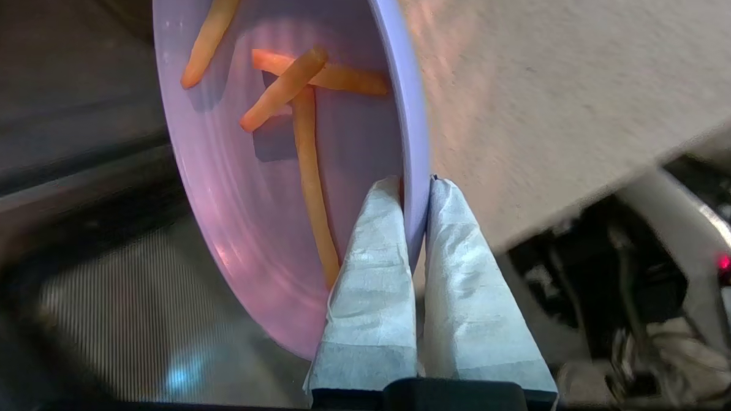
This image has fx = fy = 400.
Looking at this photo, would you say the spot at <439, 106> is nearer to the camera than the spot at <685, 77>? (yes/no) no
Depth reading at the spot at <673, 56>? Roughly 19.6 centimetres from the viewpoint.
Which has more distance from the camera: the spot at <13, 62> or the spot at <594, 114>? The spot at <13, 62> is deeper.
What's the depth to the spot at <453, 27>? 24.9 centimetres, roughly.
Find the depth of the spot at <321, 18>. About 16.0 centimetres from the camera.
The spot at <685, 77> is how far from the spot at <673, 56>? ~1.2 centimetres
